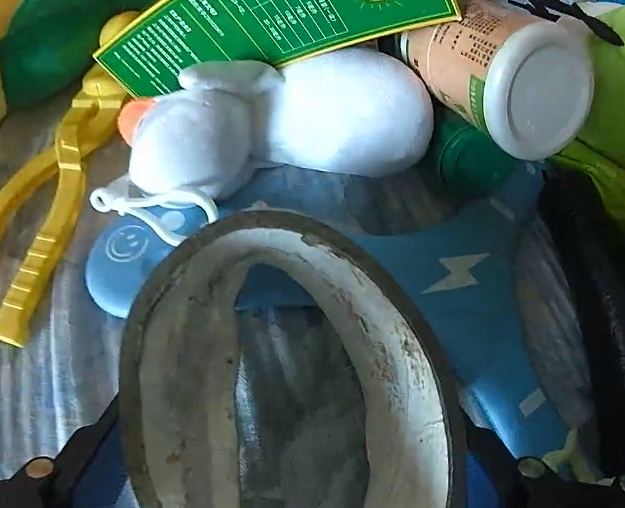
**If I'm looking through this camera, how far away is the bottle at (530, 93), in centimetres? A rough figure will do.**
10 centimetres

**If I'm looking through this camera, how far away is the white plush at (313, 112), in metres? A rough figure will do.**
0.14 metres

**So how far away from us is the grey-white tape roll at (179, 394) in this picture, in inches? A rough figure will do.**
4 inches

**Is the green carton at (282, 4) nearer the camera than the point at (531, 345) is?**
yes

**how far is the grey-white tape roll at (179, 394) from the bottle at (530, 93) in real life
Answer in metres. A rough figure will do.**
0.14 metres

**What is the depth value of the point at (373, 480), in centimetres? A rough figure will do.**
10 centimetres

